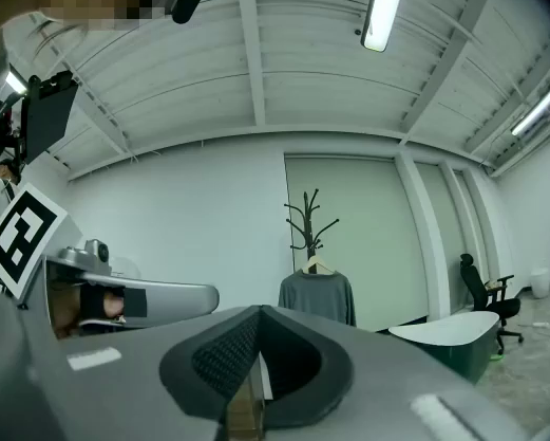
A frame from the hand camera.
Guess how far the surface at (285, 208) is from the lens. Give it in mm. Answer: 1562
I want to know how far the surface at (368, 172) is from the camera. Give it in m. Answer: 1.889
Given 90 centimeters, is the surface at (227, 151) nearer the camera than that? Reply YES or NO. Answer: NO
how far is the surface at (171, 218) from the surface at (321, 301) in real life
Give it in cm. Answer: 164.1
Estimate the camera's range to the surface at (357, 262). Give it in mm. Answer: 1502
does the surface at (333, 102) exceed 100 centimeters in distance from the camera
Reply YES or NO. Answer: YES
